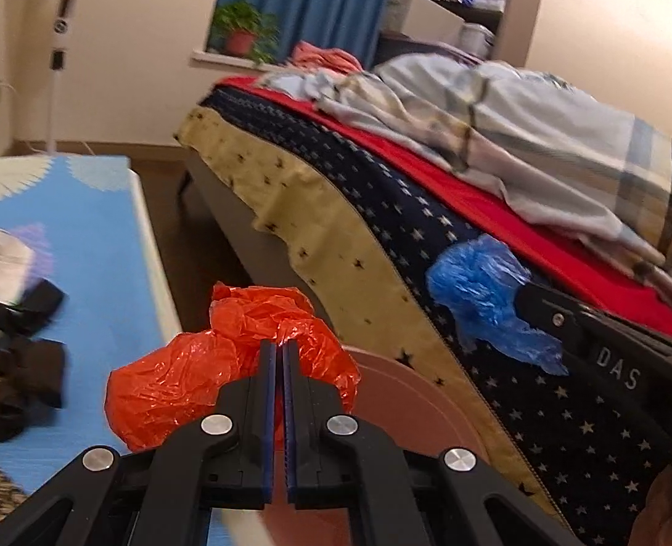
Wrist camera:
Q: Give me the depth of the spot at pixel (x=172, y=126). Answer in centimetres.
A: 143.6 centimetres
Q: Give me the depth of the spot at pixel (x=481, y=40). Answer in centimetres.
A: 214.2 centimetres
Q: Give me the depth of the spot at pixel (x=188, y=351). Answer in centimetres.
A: 12.7 centimetres
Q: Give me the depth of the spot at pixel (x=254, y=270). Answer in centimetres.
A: 71.7 centimetres
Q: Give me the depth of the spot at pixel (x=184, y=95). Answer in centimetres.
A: 138.2 centimetres
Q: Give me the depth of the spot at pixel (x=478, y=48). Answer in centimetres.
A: 217.5 centimetres
